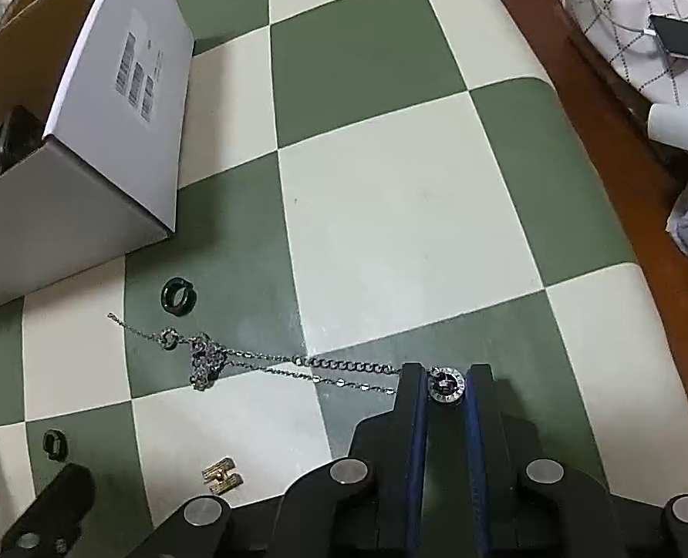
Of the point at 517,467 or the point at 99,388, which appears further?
the point at 99,388

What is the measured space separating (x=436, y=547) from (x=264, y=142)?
0.153 m

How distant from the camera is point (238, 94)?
0.194 m

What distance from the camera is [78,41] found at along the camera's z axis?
13.0 centimetres

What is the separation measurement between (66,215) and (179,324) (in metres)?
0.058

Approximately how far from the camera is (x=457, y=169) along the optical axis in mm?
152

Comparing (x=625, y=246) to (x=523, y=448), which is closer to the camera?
(x=523, y=448)

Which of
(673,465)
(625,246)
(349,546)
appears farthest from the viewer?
(625,246)

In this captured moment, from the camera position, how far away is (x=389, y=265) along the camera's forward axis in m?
0.148

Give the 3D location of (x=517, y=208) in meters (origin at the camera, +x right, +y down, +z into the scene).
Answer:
(0.054, -0.022, 0.142)

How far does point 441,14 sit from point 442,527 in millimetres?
193

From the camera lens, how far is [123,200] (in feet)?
0.497

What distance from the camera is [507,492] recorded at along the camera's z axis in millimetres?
70

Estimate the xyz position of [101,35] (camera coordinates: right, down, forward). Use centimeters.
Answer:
(-9.1, -8.2, 13.8)

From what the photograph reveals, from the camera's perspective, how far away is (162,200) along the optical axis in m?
0.172

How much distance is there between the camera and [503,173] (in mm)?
147

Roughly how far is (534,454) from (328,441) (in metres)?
0.071

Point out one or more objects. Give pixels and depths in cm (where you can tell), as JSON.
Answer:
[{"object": "silver chain necklace", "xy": [293, 362]}, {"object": "green-and-cream checked cloth", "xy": [370, 103], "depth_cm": 17.1}]
